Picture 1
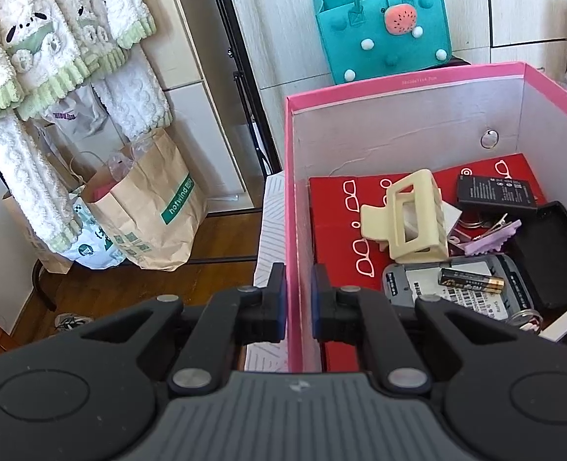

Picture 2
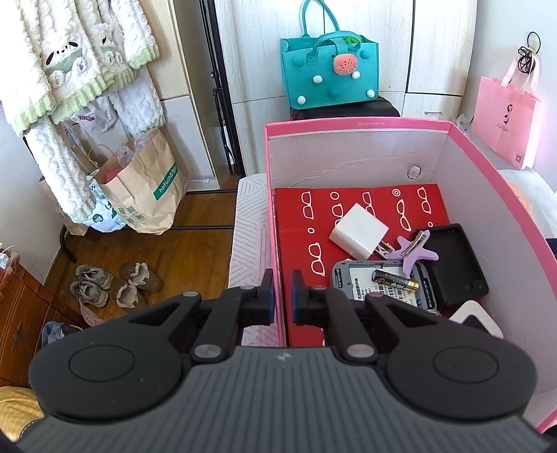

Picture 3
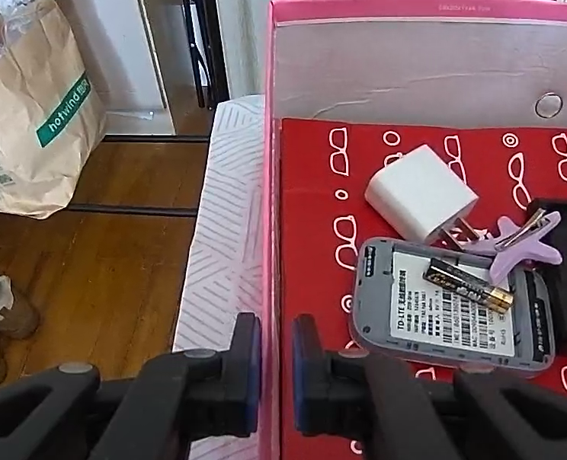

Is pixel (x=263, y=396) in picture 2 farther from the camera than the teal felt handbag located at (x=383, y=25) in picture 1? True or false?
False
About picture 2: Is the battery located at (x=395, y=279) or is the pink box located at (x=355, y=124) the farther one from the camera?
pink box
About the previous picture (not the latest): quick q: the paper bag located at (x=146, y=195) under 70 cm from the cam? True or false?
False
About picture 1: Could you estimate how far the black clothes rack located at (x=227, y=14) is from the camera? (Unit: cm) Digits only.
84.3
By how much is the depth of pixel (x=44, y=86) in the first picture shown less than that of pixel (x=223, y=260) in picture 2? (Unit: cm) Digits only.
45.6
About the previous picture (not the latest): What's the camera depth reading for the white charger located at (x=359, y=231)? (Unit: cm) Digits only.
23.0
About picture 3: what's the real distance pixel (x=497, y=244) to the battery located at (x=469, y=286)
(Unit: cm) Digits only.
3.7
